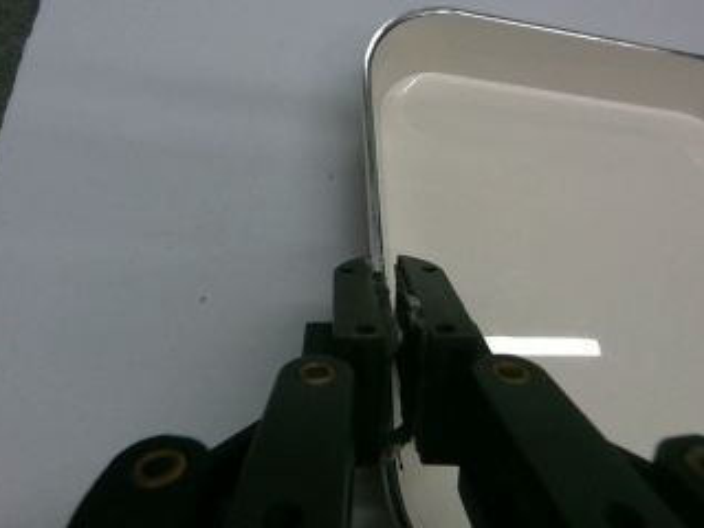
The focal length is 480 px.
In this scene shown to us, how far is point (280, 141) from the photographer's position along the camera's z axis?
5.18 inches

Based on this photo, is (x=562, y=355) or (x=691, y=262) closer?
(x=562, y=355)

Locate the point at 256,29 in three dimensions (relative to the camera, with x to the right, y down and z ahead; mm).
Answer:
(-29, -71, 144)

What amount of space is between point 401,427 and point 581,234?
10.0cm

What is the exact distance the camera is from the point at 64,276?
0.351ft

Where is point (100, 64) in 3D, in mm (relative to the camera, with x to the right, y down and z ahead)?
(-69, -55, 129)

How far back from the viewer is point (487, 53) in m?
0.155

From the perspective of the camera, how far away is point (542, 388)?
66 millimetres

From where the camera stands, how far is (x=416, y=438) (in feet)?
0.259

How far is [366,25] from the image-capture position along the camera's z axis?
6.13 inches

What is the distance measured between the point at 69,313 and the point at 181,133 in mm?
53

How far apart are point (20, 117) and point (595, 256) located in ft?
0.540

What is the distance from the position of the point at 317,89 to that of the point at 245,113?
2.3 centimetres

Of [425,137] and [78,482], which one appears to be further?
[425,137]

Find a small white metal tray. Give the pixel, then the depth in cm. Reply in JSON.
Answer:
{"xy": [584, 254], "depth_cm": 14.6}

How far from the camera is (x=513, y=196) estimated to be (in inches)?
5.88

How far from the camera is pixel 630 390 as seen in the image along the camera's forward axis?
0.125m

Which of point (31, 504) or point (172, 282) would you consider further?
point (172, 282)
